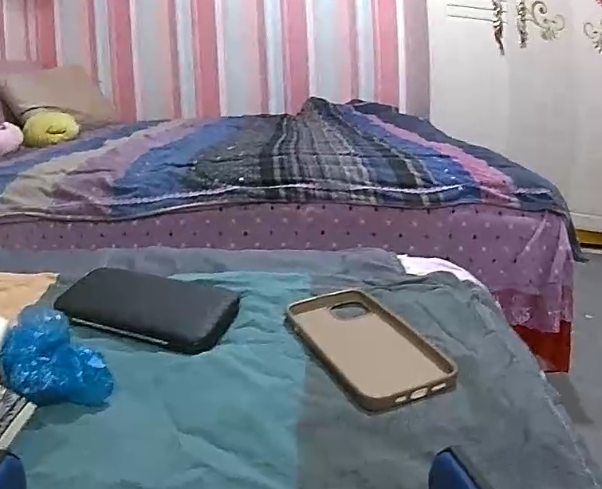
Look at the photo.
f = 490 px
1. Any idea how far the beige phone case at (368, 351) is from the black case at (146, 311)? In centimeters, please. No need to be exact.
18
2. Depth of the black case at (146, 311) from the viewer? In centimeters, please. No need to be exact.
38
3. What's the distance from my viewpoint to the point at (306, 353)? In centimeters, please. No need to be exact.
35
